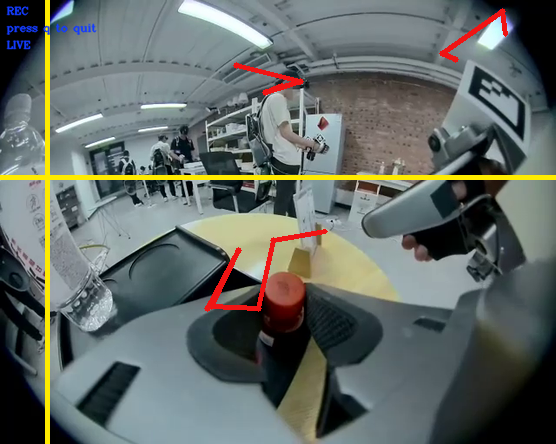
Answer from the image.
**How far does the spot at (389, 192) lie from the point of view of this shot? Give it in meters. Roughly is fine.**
3.7 m

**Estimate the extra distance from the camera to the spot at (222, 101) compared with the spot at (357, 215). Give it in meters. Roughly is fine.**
2.5 m

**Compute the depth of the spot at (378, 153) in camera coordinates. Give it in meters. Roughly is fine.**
3.6 m

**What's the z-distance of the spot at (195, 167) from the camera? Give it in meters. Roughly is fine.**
4.0 m

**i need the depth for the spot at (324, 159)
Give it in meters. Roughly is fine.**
3.7 m

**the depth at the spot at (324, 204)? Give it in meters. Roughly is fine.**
4.5 m

